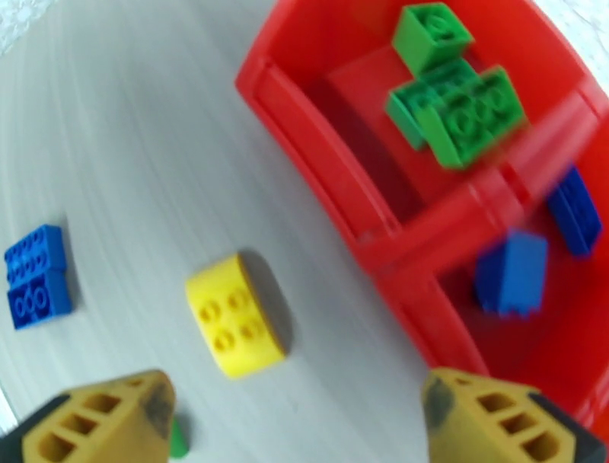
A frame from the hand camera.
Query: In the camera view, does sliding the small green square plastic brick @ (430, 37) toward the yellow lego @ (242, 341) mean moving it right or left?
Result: Left.
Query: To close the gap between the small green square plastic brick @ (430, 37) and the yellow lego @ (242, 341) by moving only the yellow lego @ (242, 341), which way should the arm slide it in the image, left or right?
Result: Right.
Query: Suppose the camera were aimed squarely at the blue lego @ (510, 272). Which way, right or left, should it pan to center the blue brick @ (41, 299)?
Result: Left.
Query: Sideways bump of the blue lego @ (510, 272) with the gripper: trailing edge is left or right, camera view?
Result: Left.
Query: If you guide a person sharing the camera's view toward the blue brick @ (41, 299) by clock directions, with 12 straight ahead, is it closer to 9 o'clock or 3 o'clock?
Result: 9 o'clock.
